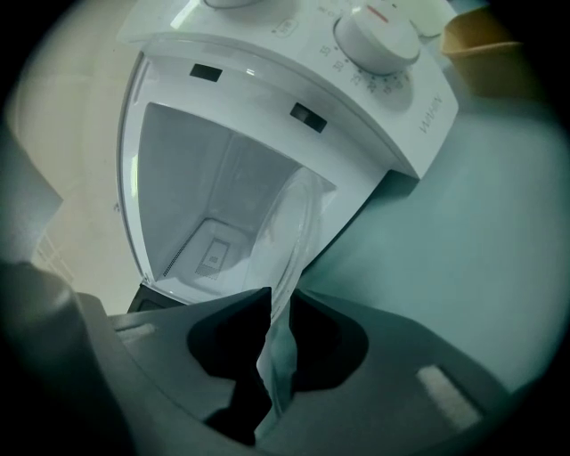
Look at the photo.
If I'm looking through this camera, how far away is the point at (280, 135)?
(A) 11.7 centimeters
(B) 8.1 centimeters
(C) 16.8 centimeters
B

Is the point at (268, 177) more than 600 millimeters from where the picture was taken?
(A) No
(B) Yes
A

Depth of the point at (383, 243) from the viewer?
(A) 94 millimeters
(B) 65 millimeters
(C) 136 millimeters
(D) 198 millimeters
A

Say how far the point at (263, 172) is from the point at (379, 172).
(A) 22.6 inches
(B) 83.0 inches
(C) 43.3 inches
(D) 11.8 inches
D

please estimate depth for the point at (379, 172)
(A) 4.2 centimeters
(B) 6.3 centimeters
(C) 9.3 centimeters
C

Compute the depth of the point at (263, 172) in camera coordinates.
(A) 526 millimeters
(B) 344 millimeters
B

